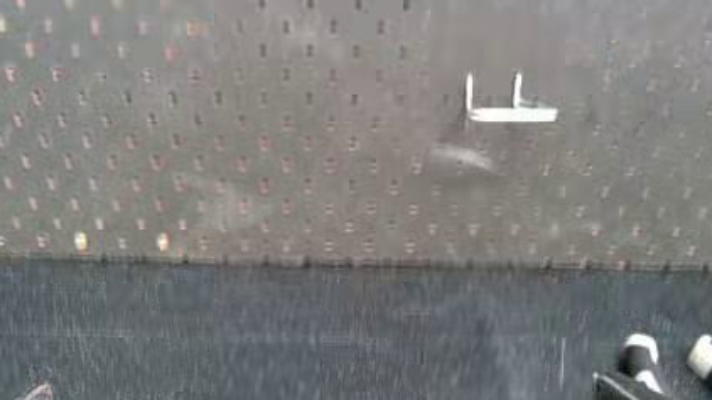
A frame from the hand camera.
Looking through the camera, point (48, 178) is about 315mm away.
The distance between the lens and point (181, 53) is 296mm.
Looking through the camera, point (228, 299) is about 317mm away.
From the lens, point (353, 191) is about 334mm away.
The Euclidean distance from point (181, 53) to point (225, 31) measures 27mm.
